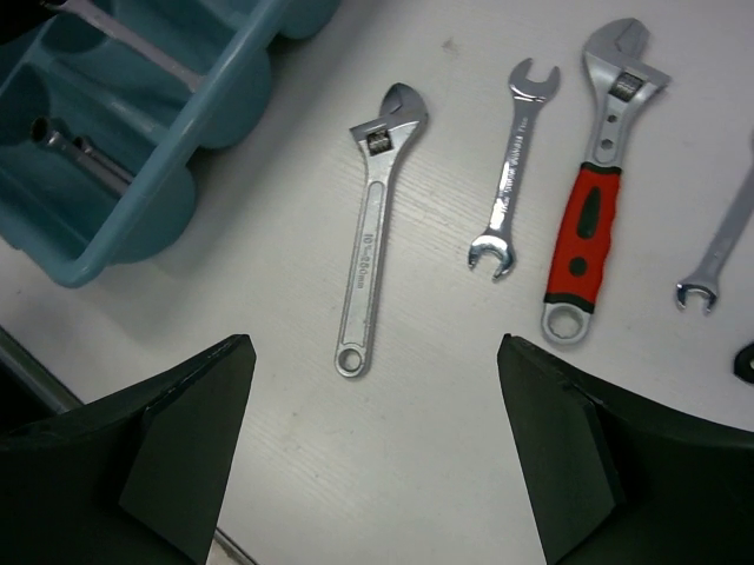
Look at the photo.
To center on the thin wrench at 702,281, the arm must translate right.
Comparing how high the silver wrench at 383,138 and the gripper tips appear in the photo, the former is higher.
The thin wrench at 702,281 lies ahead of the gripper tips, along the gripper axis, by 11.8 cm.
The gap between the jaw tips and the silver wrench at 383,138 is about 26.9 cm.
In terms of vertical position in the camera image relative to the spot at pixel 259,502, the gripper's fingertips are further up.
